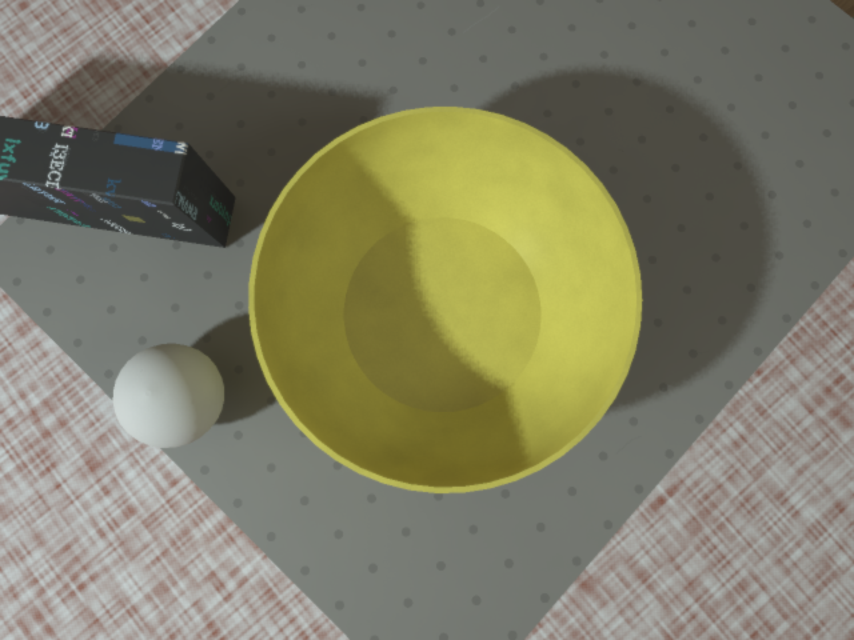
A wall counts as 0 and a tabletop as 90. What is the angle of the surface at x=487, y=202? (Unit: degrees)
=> Approximately 42°.
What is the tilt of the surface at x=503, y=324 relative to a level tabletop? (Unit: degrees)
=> Approximately 0°.
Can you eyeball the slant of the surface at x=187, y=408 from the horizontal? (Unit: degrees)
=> Approximately 43°.
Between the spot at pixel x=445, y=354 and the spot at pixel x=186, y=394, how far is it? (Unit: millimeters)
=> Approximately 112 millimetres.
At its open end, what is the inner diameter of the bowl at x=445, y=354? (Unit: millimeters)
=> Approximately 147 millimetres.
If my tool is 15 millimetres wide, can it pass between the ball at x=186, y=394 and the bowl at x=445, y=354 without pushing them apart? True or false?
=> True.
